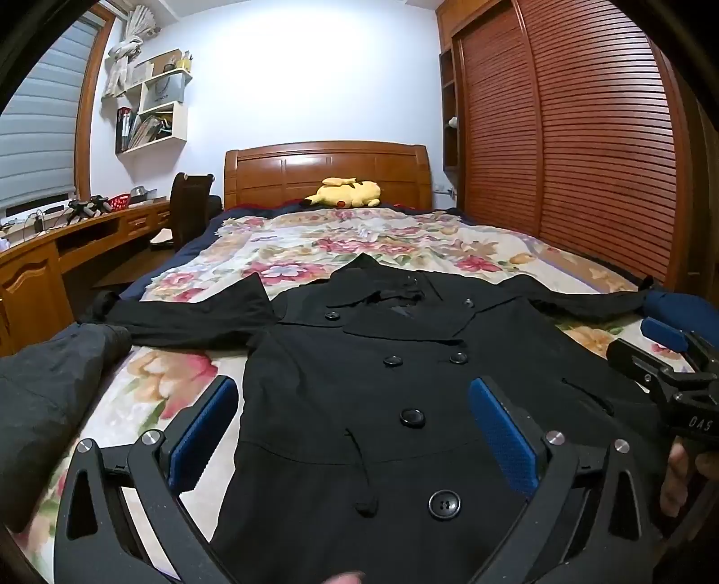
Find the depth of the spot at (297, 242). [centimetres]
100.9 cm
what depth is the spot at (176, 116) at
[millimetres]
1317 mm
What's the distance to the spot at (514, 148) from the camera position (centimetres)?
102.1 cm
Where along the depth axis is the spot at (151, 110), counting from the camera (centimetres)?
120.1 cm
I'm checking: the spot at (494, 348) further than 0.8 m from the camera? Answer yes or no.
no
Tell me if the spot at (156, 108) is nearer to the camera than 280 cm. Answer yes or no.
yes
